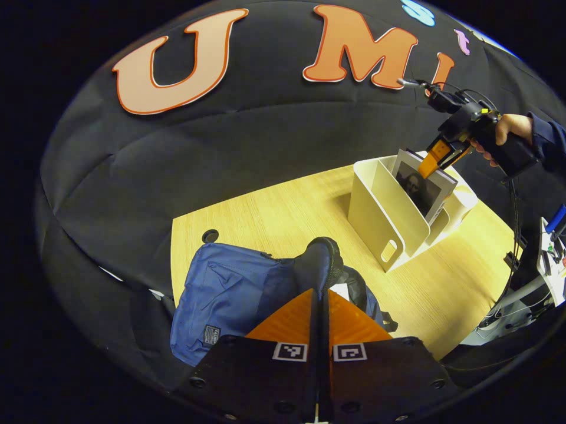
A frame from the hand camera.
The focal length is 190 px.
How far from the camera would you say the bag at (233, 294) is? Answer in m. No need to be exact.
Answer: The bag at (233, 294) has a depth from the camera of 0.32 metres.
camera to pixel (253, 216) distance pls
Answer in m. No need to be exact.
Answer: The distance from the camera to pixel (253, 216) is 0.60 metres.
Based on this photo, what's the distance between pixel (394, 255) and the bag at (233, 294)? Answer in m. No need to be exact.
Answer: Between pixel (394, 255) and the bag at (233, 294), the distance is 0.35 metres.
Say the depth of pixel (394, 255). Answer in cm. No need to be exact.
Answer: The estimated depth of pixel (394, 255) from the camera is 35 centimetres.
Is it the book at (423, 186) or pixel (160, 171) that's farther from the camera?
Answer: Of the book at (423, 186) and pixel (160, 171), the more distant from the viewpoint is pixel (160, 171).
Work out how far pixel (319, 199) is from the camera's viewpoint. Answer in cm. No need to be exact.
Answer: Measured from the camera, pixel (319, 199) is 62 centimetres away.
